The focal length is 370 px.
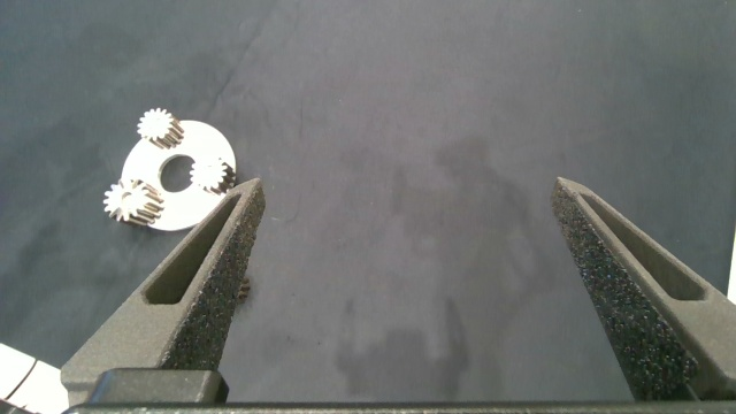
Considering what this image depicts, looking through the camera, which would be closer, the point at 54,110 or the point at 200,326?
the point at 200,326

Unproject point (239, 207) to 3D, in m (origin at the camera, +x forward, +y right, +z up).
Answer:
(0.108, -0.039, 0.000)

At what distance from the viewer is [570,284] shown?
394mm

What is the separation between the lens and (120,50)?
51.4cm

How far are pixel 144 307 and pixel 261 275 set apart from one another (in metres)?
0.354

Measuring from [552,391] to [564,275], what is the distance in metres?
0.117

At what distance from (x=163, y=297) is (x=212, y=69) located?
0.489 metres

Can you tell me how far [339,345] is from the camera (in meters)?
0.391

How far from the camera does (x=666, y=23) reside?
0.474 metres

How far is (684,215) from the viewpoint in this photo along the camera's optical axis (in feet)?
1.331

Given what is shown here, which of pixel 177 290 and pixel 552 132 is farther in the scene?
pixel 552 132

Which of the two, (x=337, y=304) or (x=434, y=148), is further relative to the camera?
(x=434, y=148)

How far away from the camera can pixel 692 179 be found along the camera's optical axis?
41.6cm

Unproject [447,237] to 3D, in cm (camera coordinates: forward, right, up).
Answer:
(41.6, 8.3, -3.3)

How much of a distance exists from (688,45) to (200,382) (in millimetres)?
627

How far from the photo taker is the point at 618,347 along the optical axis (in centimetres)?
9.0

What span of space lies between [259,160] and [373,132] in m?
0.143

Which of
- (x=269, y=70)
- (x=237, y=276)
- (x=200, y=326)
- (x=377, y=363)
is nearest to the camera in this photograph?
(x=200, y=326)

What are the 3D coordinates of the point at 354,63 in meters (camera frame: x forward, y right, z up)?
(0.483, -0.024, 0.186)

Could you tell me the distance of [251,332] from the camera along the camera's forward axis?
0.400 meters

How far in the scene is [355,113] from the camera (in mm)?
464

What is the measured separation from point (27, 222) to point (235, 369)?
322mm

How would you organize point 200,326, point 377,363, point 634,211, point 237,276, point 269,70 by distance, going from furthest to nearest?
point 269,70 → point 634,211 → point 377,363 → point 237,276 → point 200,326
